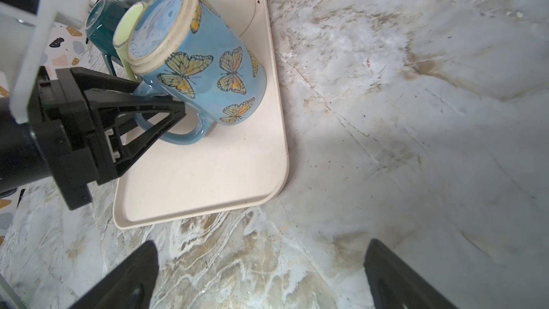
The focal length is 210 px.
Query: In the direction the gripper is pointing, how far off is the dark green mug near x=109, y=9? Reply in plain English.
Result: Moving straight along its axis, the tool tip reaches the level of the dark green mug near x=109, y=9 after 0.247 meters.
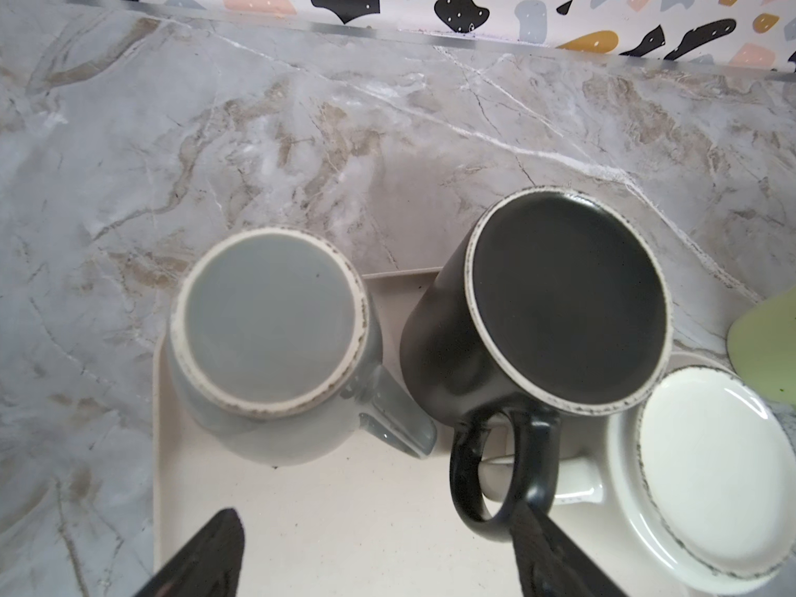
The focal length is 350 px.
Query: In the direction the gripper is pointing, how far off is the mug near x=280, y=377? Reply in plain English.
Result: Moving straight along its axis, the tool tip reaches the level of the mug near x=280, y=377 after 0.017 meters.
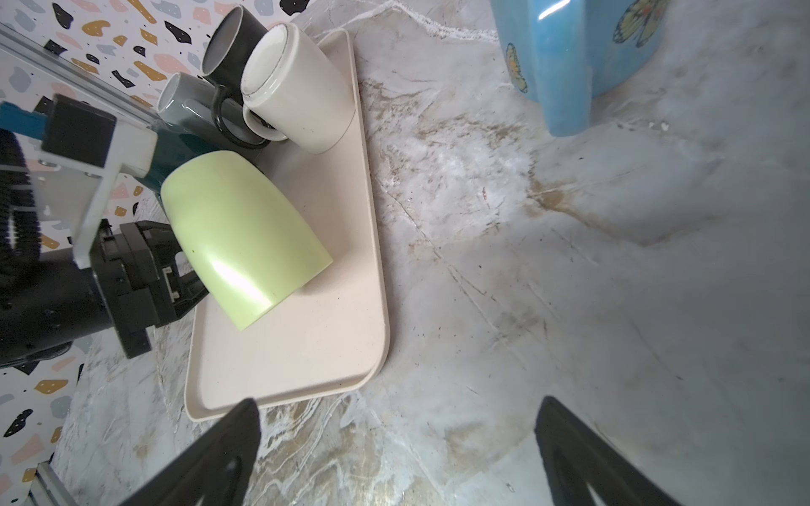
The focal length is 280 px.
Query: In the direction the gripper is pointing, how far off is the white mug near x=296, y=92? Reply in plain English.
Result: Moving straight along its axis, the tool tip reaches the level of the white mug near x=296, y=92 after 0.218 meters.
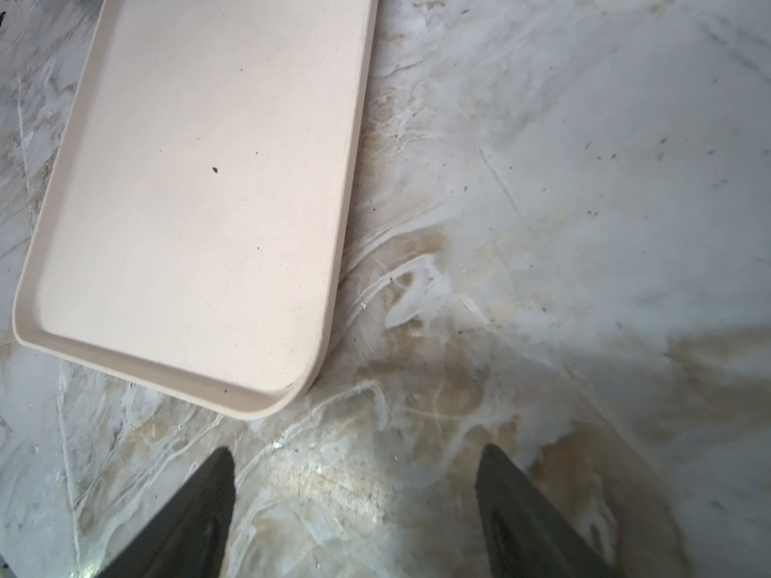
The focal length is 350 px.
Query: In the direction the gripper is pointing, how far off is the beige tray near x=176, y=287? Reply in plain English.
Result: Moving straight along its axis, the tool tip reaches the level of the beige tray near x=176, y=287 after 0.104 meters.
